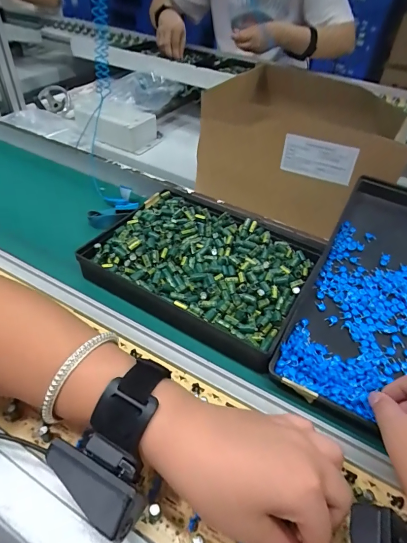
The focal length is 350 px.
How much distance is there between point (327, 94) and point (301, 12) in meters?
0.64

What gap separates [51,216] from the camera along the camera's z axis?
0.47m

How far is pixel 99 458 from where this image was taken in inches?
8.62

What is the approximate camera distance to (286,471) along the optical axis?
200mm

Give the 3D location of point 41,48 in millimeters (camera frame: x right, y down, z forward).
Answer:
(-654, -903, 1407)

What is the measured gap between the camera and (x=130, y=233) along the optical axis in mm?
399

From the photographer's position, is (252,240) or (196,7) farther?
(196,7)

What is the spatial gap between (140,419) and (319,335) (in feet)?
0.65

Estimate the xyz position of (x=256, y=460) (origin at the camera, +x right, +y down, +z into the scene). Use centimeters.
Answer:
(3.1, 11.0, 20.4)

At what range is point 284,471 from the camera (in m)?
0.20

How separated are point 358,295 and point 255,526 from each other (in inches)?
9.24

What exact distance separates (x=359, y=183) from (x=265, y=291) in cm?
19.3

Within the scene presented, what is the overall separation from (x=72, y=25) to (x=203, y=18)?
50.6 centimetres

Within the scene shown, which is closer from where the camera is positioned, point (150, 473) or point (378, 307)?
point (150, 473)

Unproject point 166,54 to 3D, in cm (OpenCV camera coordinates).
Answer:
(-10.2, -59.3, 95.2)

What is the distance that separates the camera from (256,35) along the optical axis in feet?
2.98

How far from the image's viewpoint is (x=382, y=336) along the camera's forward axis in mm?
331

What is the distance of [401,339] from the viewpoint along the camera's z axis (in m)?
0.33

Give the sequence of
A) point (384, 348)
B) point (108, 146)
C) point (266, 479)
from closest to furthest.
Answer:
1. point (266, 479)
2. point (384, 348)
3. point (108, 146)

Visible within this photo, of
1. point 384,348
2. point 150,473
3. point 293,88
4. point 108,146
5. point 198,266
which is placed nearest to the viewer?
point 150,473

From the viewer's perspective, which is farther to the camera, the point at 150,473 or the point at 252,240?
the point at 252,240

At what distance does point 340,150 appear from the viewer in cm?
48.9

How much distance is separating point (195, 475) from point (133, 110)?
0.83 metres
